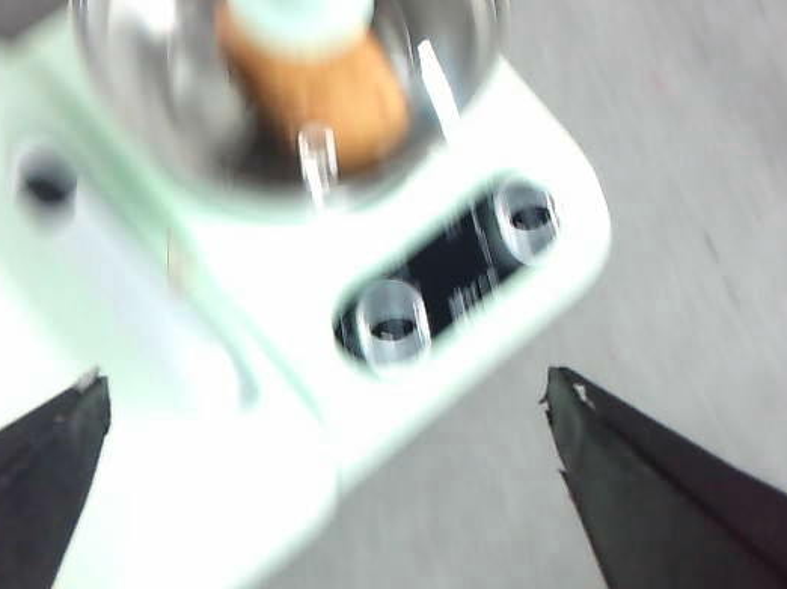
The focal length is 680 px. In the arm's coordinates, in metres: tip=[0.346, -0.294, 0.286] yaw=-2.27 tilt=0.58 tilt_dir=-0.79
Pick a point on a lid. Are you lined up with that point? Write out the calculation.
Lid: at (290, 24)
Spot straight below the gripper: (307, 387)
Offset right in the picture: about -0.009 m
Offset up in the picture: about 0.114 m
Picture right, in the arm's axes = (cos(yaw), sin(yaw)) = (cos(-2.27), sin(-2.27)) = (-0.644, -0.765)
Picture up, in the arm's axes = (-sin(yaw), cos(yaw)) = (0.765, -0.644)
Move = offset right * picture right + offset up * picture up = -0.009 * (-0.644, -0.765) + 0.114 * (0.765, -0.644) = (0.093, -0.067) m
Target = tip + move = (0.346, -0.294) + (0.093, -0.067) = (0.439, -0.361) m
Distance to move = sqrt(0.093^2 + (-0.067)^2) = 0.115 m
Lined up (within 0.02 m)? 0.115 >= 0.02, so no
